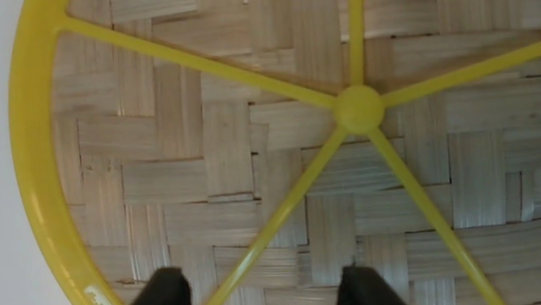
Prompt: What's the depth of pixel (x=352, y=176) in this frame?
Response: The range from the camera to pixel (x=352, y=176) is 21.1 cm.

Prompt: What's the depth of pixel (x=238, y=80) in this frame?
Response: The range from the camera to pixel (x=238, y=80) is 21.4 cm.

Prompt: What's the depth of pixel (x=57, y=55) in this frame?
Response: The range from the camera to pixel (x=57, y=55) is 22.8 cm.

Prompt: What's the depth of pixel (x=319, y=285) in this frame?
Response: The range from the camera to pixel (x=319, y=285) is 21.7 cm.

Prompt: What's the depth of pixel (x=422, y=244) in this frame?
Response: The range from the camera to pixel (x=422, y=244) is 21.4 cm.

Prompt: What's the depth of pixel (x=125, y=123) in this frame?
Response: The range from the camera to pixel (x=125, y=123) is 22.3 cm.

